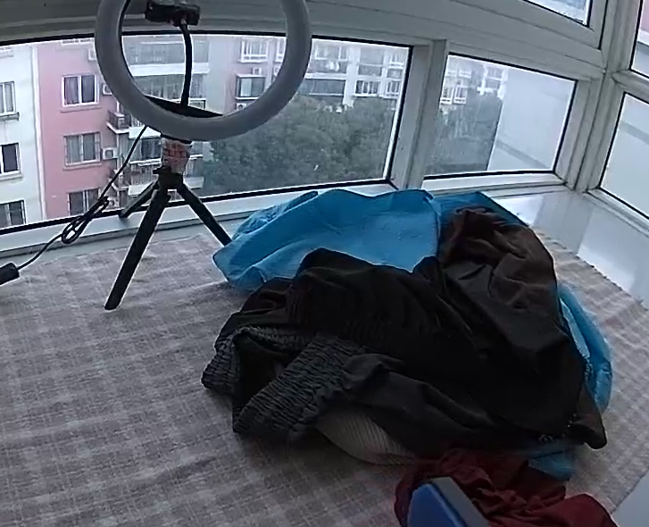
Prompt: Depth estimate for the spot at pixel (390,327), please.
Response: 509 millimetres

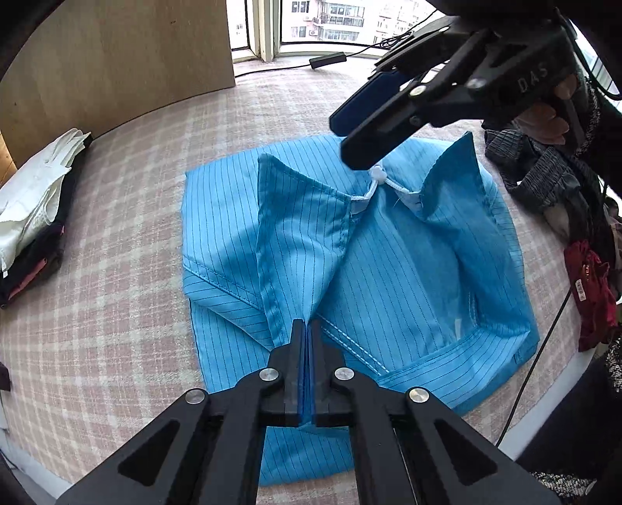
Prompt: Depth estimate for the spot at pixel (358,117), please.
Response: 132 millimetres

